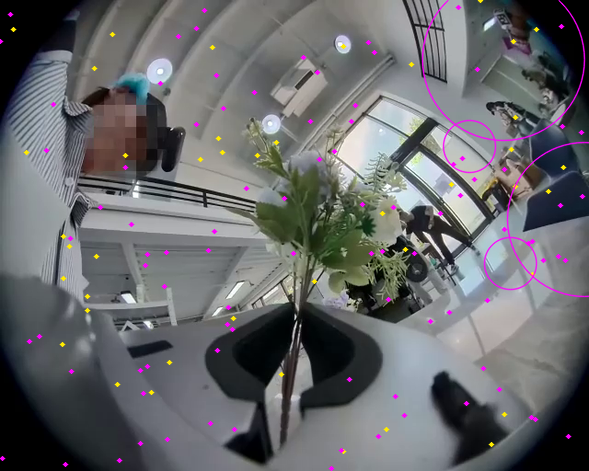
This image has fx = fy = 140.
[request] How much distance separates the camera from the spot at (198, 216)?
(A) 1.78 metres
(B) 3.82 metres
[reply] A
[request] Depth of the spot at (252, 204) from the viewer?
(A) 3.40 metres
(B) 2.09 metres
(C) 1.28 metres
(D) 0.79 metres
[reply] A
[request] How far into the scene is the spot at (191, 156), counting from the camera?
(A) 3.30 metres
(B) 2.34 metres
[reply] A
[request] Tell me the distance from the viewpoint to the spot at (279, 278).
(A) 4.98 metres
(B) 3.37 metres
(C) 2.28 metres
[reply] A
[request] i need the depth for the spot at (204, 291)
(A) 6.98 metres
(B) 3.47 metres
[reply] B
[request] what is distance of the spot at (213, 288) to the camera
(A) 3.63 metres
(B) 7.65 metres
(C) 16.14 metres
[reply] A
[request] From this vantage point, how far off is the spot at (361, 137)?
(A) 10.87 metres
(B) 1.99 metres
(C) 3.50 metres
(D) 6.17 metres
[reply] C
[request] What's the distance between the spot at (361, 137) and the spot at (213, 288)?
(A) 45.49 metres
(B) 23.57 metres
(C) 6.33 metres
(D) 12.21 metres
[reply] C
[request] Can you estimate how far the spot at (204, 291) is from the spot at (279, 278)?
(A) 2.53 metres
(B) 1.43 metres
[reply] A
